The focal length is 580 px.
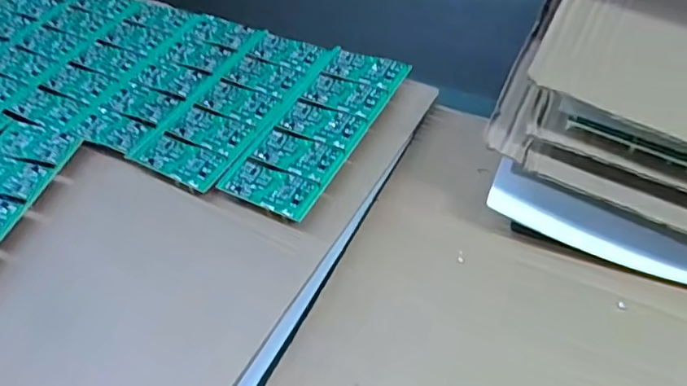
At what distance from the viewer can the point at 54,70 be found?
53.8 centimetres

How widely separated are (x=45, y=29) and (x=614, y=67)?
1.719 ft

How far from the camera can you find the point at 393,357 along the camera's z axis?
361 mm

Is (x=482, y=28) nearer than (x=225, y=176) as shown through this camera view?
No

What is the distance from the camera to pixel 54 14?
0.601 m

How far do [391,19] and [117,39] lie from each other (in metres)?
0.284

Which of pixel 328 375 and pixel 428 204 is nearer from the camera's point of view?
pixel 328 375

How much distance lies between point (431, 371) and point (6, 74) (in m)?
0.471

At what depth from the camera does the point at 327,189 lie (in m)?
0.426

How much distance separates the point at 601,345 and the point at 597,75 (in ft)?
0.540

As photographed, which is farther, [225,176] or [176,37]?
[176,37]

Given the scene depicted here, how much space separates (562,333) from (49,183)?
0.387 metres

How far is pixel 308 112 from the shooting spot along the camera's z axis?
0.465 metres

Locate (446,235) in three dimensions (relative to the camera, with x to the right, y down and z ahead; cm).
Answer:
(7.5, 3.1, 42.2)

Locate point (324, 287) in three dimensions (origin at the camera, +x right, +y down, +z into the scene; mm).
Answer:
(-13, 65, 400)

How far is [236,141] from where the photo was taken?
0.452m

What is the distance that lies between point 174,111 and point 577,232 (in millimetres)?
324

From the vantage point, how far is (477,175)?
1.535ft

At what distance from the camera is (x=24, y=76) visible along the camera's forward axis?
1.767 ft

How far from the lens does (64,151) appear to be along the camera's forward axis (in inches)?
18.31

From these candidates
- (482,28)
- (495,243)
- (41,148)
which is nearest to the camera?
(495,243)

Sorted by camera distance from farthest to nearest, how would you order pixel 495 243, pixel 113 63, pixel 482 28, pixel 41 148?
pixel 482 28 → pixel 113 63 → pixel 41 148 → pixel 495 243

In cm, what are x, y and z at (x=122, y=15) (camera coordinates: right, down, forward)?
(-22.4, -18.0, 58.6)
